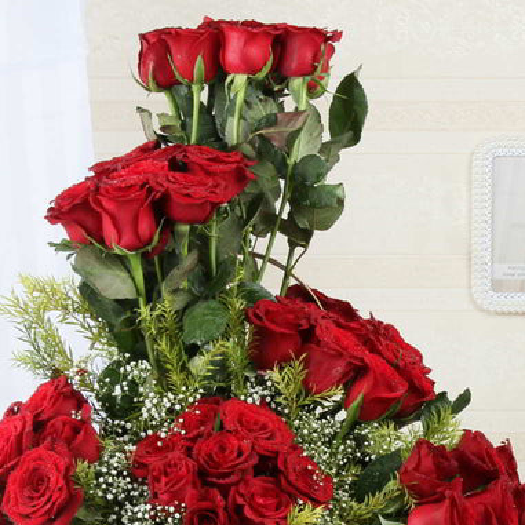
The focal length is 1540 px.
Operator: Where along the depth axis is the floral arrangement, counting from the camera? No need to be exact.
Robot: Approximately 1.3 metres.
